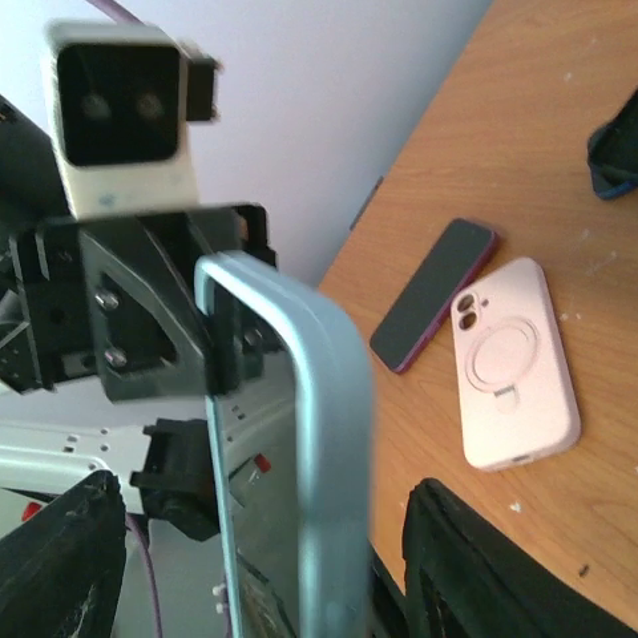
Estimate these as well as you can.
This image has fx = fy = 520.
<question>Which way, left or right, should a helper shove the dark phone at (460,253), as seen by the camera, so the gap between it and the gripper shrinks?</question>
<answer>Left</answer>
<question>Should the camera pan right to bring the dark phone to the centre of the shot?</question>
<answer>Yes</answer>
